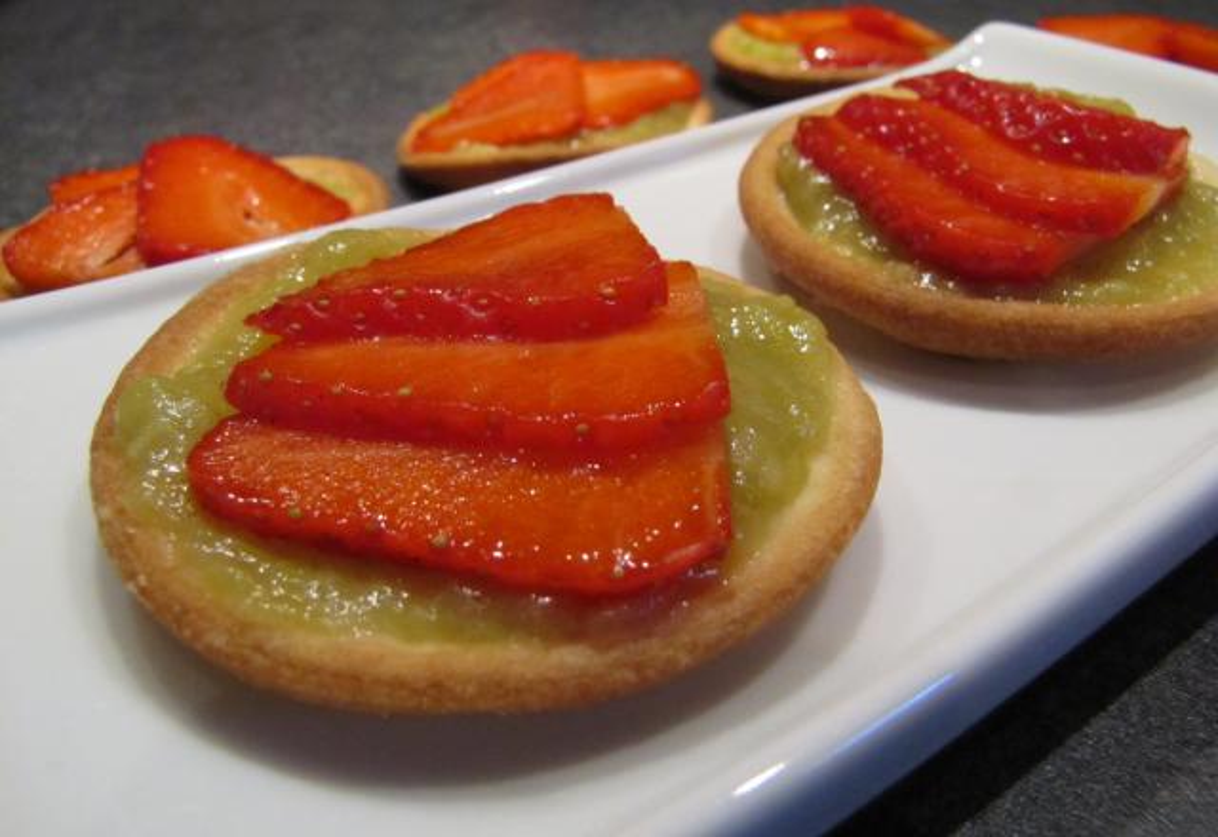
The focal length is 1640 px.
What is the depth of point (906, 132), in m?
0.209
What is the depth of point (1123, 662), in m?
0.174
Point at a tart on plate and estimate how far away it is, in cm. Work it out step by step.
Position in the image: (480, 463)
Endpoints: (92, 486), (880, 446)
Size in pixels = √((880 − 92)² + (486 − 446)²) = 789 px
Actual size ≈ 7.4 cm
Distance from the camera = focal length × actual size ÷ size in pixels = 1640 × 7.4 ÷ 789 = 15.4 cm
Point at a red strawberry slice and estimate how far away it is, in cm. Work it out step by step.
Position in the image: (476, 505)
Endpoints: (191, 478), (727, 527)
Size in pixels = √((727 − 191)² + (527 − 478)²) = 538 px
Actual size ≈ 4.9 cm
Distance from the camera = focal length × actual size ÷ size in pixels = 1640 × 4.9 ÷ 538 = 14.9 cm
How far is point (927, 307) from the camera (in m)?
0.192
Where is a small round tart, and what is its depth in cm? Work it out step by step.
Position in the image: (457, 649)
Endpoints: (109, 552), (823, 569)
Size in pixels = √((823 − 109)² + (569 − 552)²) = 714 px
Actual size ≈ 6.5 cm
Distance from the camera = focal length × actual size ÷ size in pixels = 1640 × 6.5 ÷ 714 = 14.9 cm
